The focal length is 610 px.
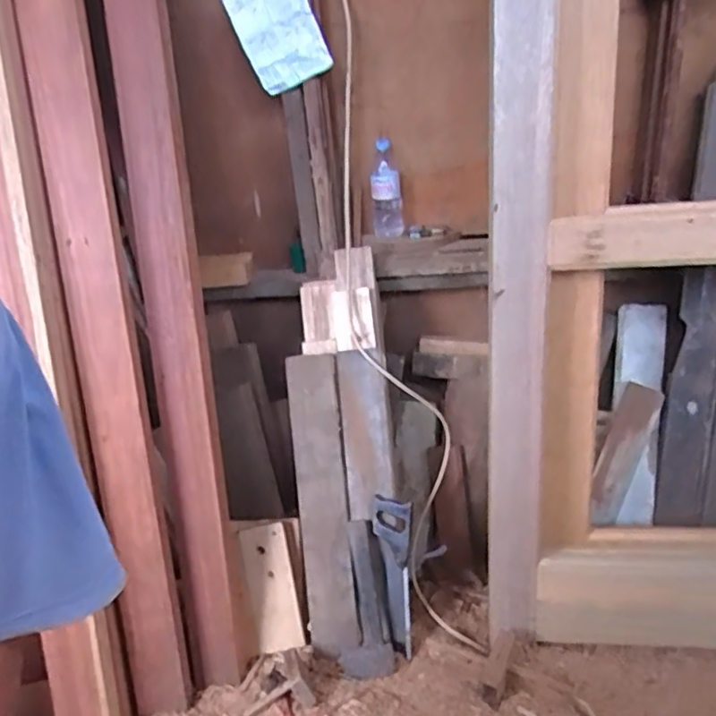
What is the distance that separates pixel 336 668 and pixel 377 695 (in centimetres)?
11.3

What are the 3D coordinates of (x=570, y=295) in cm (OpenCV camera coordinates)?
(40.8, -11.9, 117.6)

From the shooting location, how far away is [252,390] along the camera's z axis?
1636mm

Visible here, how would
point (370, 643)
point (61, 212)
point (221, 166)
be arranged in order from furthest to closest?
point (221, 166)
point (370, 643)
point (61, 212)

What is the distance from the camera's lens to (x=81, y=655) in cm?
119.3

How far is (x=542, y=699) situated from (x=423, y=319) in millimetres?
878

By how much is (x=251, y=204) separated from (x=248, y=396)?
0.499m

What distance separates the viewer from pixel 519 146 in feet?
3.385

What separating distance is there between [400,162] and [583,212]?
1.862 feet

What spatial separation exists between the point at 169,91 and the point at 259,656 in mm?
1219

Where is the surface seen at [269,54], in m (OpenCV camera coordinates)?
(-0.189, -0.653, 1.316)

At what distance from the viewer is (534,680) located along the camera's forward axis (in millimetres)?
1230

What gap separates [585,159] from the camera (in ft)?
3.577

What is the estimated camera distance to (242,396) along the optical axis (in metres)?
1.631

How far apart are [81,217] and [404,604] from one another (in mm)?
1024

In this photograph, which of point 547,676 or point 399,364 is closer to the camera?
point 547,676

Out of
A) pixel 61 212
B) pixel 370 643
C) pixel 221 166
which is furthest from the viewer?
pixel 221 166

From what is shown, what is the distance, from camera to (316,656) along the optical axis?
1352mm

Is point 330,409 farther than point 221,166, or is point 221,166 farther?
point 221,166

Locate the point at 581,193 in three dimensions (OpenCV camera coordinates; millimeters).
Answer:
(404, -297, 1108)

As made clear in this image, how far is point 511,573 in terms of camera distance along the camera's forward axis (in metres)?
1.309

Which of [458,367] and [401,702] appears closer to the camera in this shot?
[401,702]

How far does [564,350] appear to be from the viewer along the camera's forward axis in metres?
1.265
